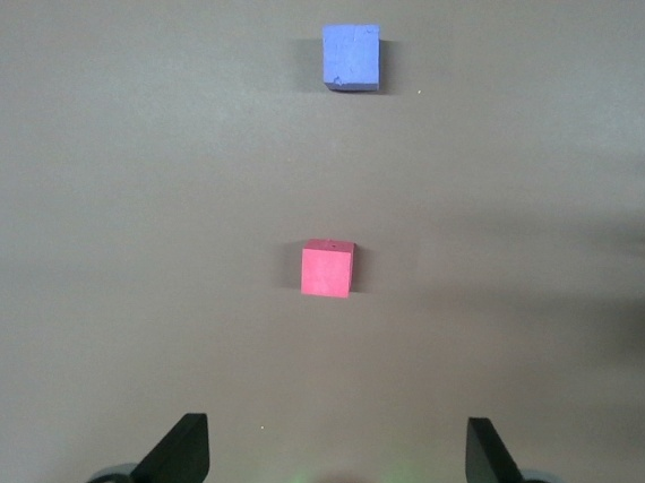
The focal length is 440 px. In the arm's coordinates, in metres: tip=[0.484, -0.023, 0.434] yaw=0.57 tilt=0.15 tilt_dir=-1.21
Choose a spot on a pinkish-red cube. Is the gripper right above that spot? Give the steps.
Pinkish-red cube: at (325, 257)
Going straight down, the gripper lands at: (368, 245)
Gap right in the image ≈ -0.052 m
Gap up in the image ≈ -0.005 m
Image right, in the arm's axes = (cos(yaw), sin(yaw)) = (cos(0.57), sin(0.57)) = (0.842, 0.540)
Image up, in the arm's axes = (-sin(yaw), cos(yaw)) = (-0.540, 0.842)
Move = gap right × image right + gap up × image up = -0.052 × (0.842, 0.540) + (-0.005) × (-0.540, 0.842) = (-0.041, -0.032) m
Target = tip + move = (0.484, -0.023) + (-0.041, -0.032) = (0.443, -0.055) m
Length of the move = √((-0.041)² + (-0.032)²) = 0.052 m
Lined up (within 0.02 m)? 0.052 ≥ 0.02, so no
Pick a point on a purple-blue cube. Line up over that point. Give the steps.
Purple-blue cube: at (351, 45)
Going straight down, the gripper lands at: (368, 245)
Gap right in the image ≈ -0.014 m
Gap up in the image ≈ 0.231 m
Image right, in the arm's axes = (cos(yaw), sin(yaw)) = (cos(0.57), sin(0.57)) = (0.842, 0.540)
Image up, in the arm's axes = (-sin(yaw), cos(yaw)) = (-0.540, 0.842)
Move = gap right × image right + gap up × image up = -0.014 × (0.842, 0.540) + 0.231 × (-0.540, 0.842) = (-0.137, 0.187) m
Target = tip + move = (0.484, -0.023) + (-0.137, 0.187) = (0.347, 0.164) m
Length of the move = √((-0.137)² + 0.187²) = 0.232 m
Lined up before moving (within 0.02 m)? 0.232 ≥ 0.02, so no
